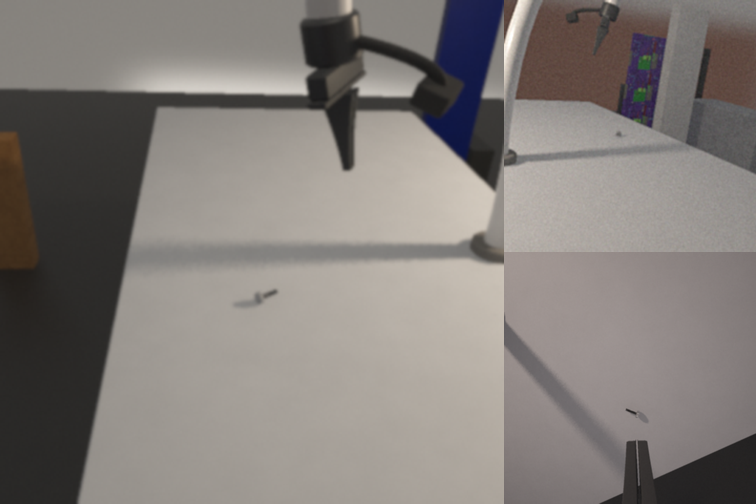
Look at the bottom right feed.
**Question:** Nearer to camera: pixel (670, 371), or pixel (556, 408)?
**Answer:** Pixel (670, 371).

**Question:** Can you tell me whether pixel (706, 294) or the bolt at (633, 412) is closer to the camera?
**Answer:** Pixel (706, 294).

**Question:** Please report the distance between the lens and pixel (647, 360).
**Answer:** 0.356 m.

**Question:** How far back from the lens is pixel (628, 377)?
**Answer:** 0.375 m.

